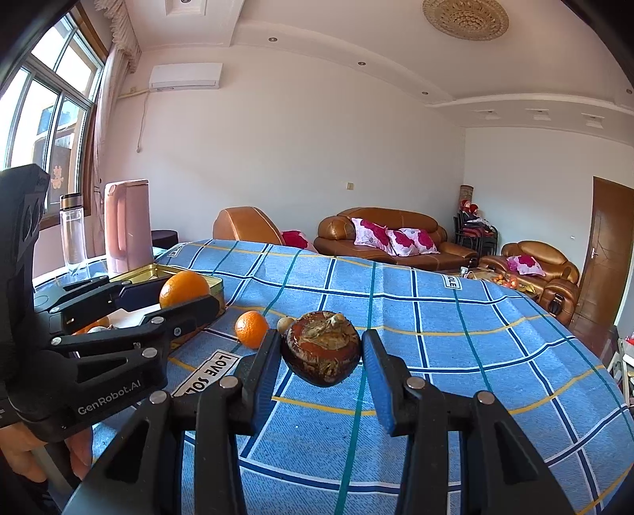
the surface at x=279, y=398 observed depth	0.21 meters
the surface at x=345, y=191 distance to camera	2.91 meters
lens-to-surface at x=460, y=245 distance	3.45 meters
camera-to-surface at x=327, y=123 distance	2.53 meters
the surface at x=469, y=264 z distance from camera	2.89 meters
the surface at x=387, y=438 z distance from camera	0.16 meters
depth reading for the surface at x=442, y=199	3.65 meters
distance from the surface at x=460, y=245 to the surface at x=442, y=199	0.84 meters
